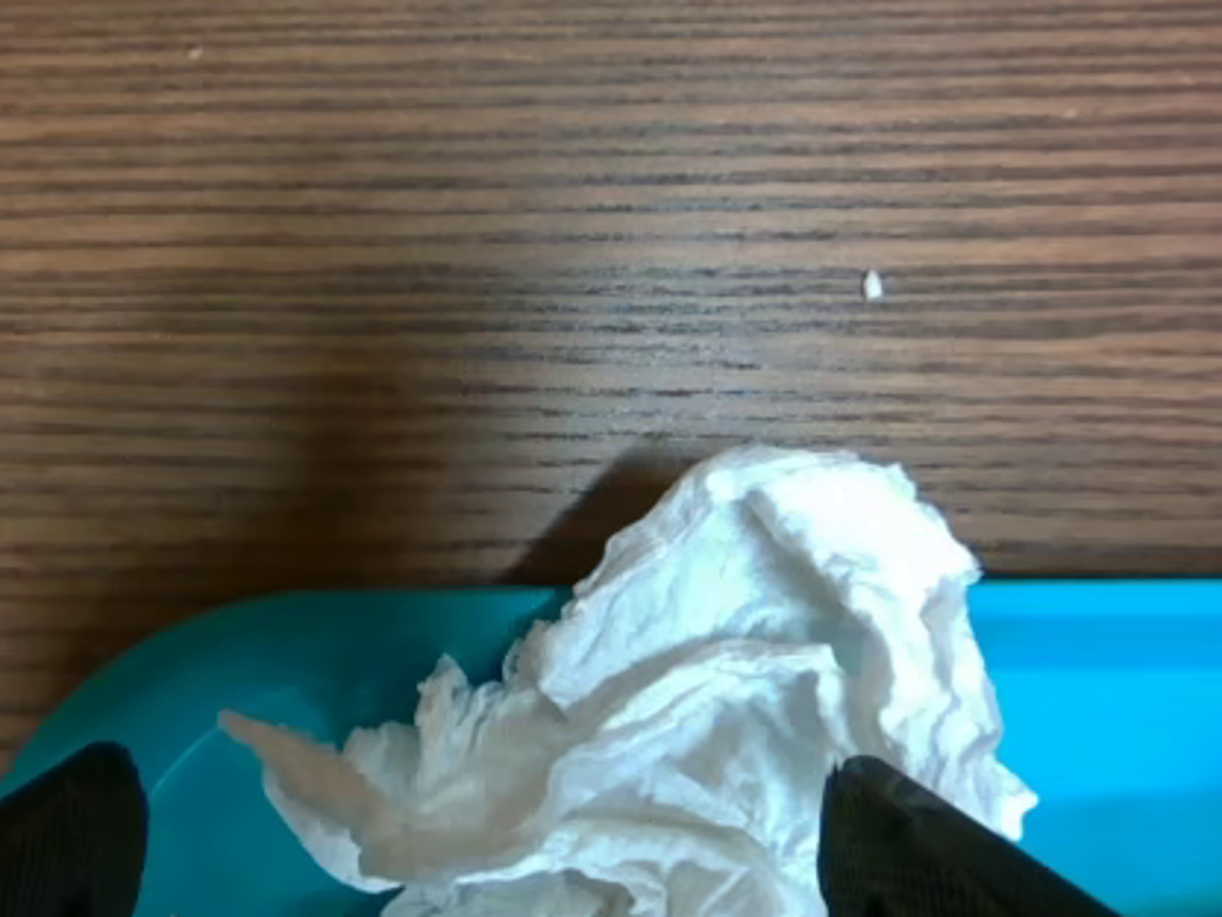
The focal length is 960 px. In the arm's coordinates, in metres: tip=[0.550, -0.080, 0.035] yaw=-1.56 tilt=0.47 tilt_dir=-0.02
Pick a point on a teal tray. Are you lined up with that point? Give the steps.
Teal tray: pixel (1211, 700)
Spot straight below the gripper: (477, 774)
Gap right in the picture ≈ 0.100 m
Gap up in the picture ≈ 0.002 m
Picture right, in the arm's axes = (cos(yaw), sin(yaw)) = (cos(-1.56), sin(-1.56)) = (0.011, -1.000)
Picture up, in the arm's axes = (-sin(yaw), cos(yaw)) = (1.000, 0.011)
Move = gap right × picture right + gap up × picture up = 0.100 × (0.011, -1.000) + 0.002 × (1.000, 0.011) = (0.003, -0.100) m
Target = tip + move = (0.550, -0.080) + (0.003, -0.100) = (0.553, -0.180) m
Length of the move = √(0.003² + (-0.100)²) = 0.100 m
Lined up (within 0.02 m)? 0.100 ≥ 0.02, so no
